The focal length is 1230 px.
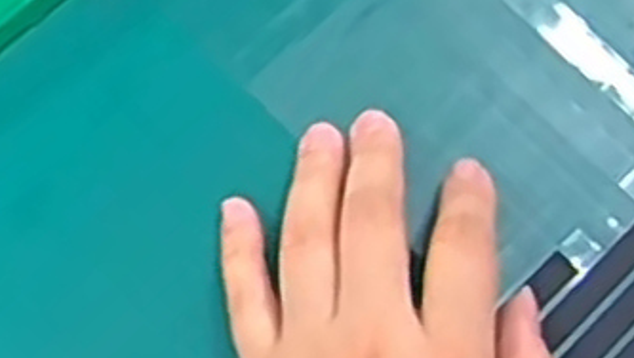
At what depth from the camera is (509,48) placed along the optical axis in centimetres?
41.7

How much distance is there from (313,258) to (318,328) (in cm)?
2.1

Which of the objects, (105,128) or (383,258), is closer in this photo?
(383,258)

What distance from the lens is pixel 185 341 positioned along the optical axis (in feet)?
1.316

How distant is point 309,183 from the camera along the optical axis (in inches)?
15.16

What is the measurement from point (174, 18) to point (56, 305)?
0.340 feet

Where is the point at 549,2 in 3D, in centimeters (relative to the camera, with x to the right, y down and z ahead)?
(7.8, -6.0, 41.9)

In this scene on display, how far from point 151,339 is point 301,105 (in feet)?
0.302

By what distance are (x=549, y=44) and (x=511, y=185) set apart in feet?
0.167

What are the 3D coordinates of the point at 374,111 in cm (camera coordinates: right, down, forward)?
(1.9, -2.2, 40.3)

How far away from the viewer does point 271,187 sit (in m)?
0.404

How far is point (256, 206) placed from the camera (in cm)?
39.9

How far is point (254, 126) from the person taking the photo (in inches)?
16.06

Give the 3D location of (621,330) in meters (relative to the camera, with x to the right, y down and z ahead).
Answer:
(0.098, 0.049, 0.397)

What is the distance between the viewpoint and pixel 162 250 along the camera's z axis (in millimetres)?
403

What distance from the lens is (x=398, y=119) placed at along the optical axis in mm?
411

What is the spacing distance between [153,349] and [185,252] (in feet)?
0.110

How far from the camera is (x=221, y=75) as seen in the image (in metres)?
0.411

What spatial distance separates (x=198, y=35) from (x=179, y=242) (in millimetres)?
70
